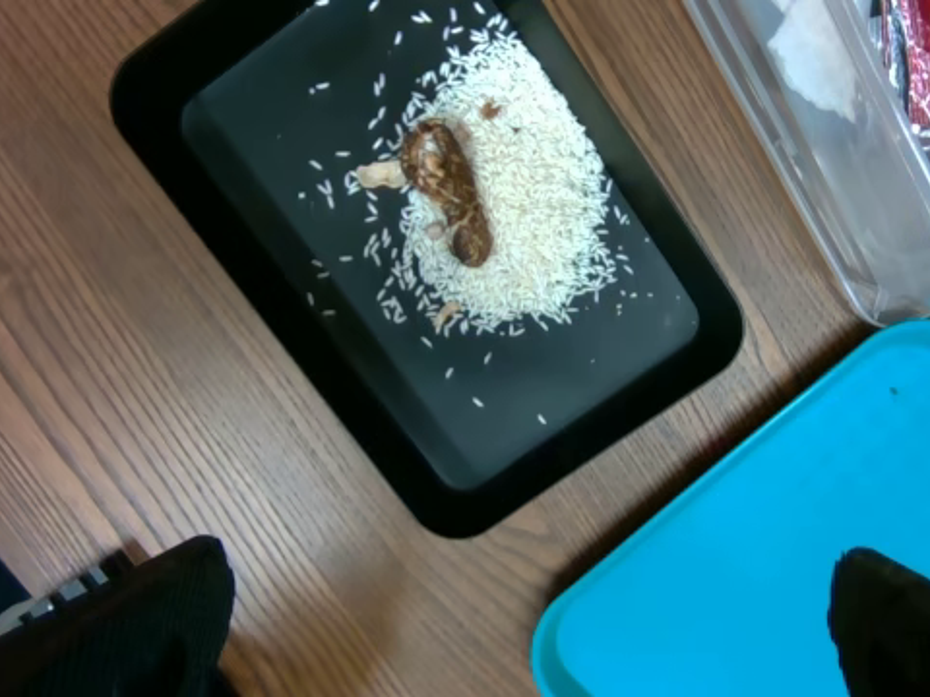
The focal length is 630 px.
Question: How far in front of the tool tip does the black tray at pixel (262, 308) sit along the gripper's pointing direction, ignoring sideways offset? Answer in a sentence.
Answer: In the pointing direction, the distance still to close between the jaws and the black tray at pixel (262, 308) is 23.1 centimetres.

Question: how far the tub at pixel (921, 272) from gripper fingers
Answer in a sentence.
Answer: The straight-line distance between the gripper tips and the tub at pixel (921, 272) is 26.3 centimetres.

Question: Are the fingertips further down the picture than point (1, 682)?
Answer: Nope.

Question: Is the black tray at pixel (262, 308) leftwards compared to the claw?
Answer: Yep.

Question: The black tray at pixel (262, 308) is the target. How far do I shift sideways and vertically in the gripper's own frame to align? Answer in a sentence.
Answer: The in-plane displacement from the gripper axis to the black tray at pixel (262, 308) amounts to 14.2 centimetres to the left and 5.2 centimetres down.

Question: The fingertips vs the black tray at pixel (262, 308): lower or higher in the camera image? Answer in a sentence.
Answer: In the camera image, the fingertips appear lower than the black tray at pixel (262, 308).

